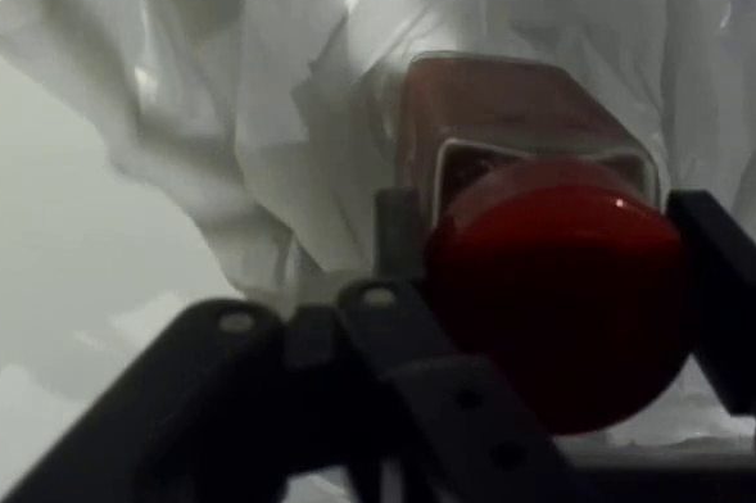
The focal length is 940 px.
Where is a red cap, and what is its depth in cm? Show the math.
Location: (556, 257)
Edge pixels: (463, 192), (670, 382)
Size in pixels = sqrt((670 - 463)**2 + (382 - 192)**2) = 281 px
Real size ~ 4.4 cm
Distance from the camera = focal length * real size / size in pixels = 940 * 4.4 / 281 = 14.7 cm
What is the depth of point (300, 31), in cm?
22.5
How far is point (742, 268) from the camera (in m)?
0.138
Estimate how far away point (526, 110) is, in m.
0.188
